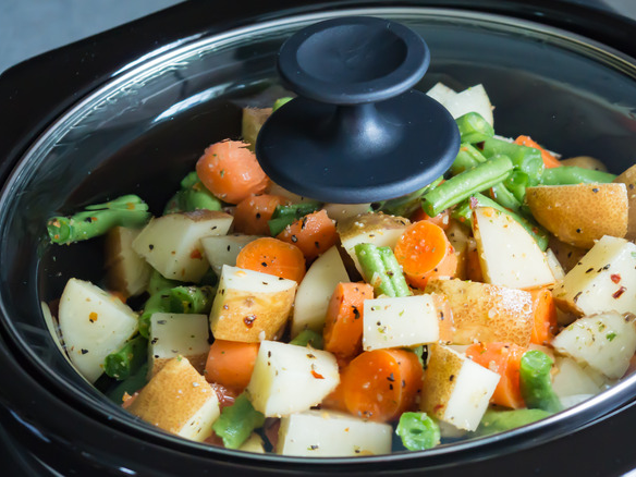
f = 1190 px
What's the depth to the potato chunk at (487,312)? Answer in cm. about 40.5 cm
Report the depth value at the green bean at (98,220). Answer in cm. about 47.1 cm
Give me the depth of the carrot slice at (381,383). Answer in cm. about 39.0 cm
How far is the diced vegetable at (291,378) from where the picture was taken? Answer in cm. about 38.7 cm
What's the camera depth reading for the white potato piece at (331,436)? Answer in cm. about 38.0 cm
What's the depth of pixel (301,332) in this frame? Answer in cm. about 41.0 cm
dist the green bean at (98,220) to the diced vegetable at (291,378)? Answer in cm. about 13.0 cm
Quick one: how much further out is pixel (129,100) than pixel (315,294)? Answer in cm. about 8.8 cm
